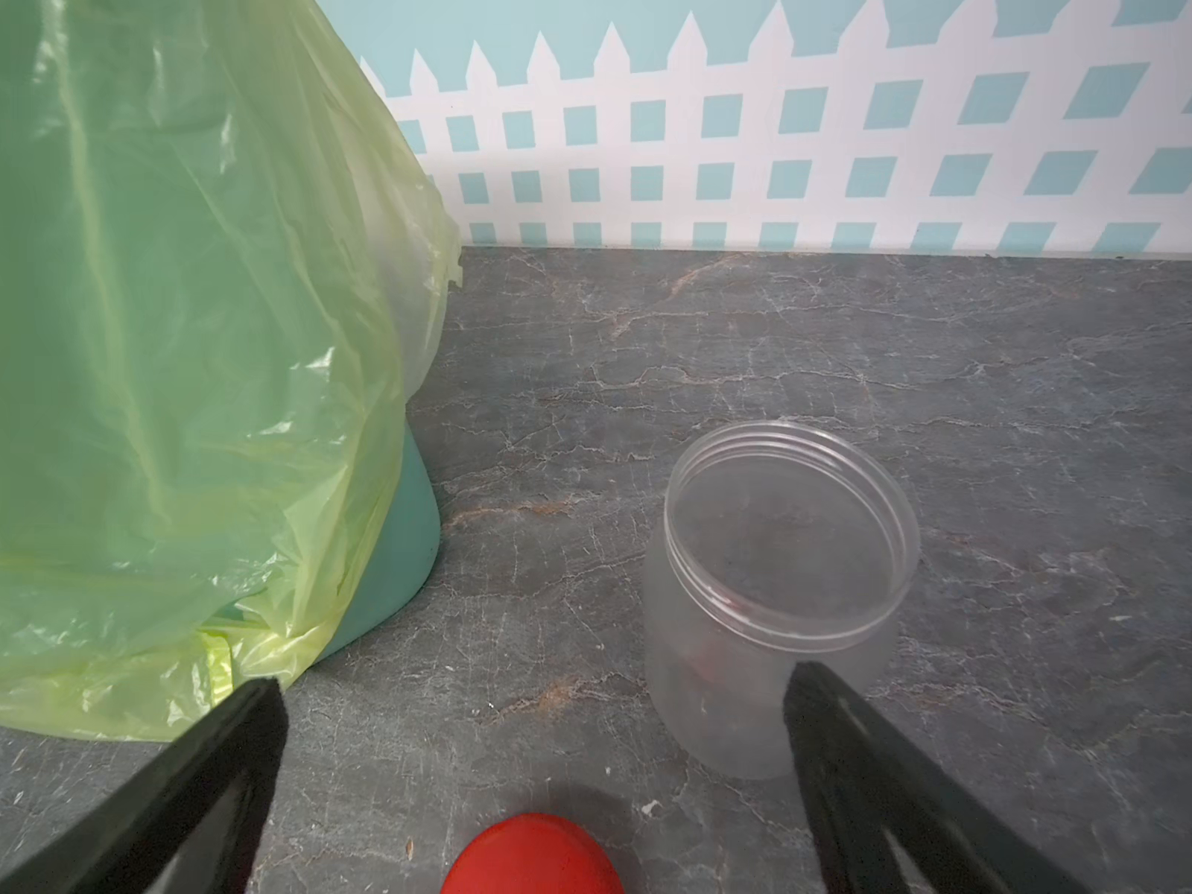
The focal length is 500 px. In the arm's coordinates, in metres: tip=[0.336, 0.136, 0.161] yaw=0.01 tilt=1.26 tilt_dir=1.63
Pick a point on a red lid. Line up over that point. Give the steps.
Red lid: at (532, 851)
Going straight down, the gripper lands at: (582, 842)
Error right in the picture ≈ -0.018 m
Error up in the picture ≈ -0.003 m
Picture right, in the arm's axes = (cos(yaw), sin(yaw)) = (cos(0.01), sin(0.01)) = (1.000, 0.010)
Picture up, in the arm's axes = (-sin(yaw), cos(yaw)) = (-0.010, 1.000)
Move = error right · picture right + error up · picture up = -0.018 · (1.000, 0.010) + (-0.003) · (-0.010, 1.000) = (-0.018, -0.003) m
Target = tip + move = (0.336, 0.136) + (-0.018, -0.003) = (0.318, 0.133) m
Distance to move = √((-0.018)² + (-0.003)²) = 0.018 m
Lined up already (within 0.02 m)? 0.018 < 0.02, so yes
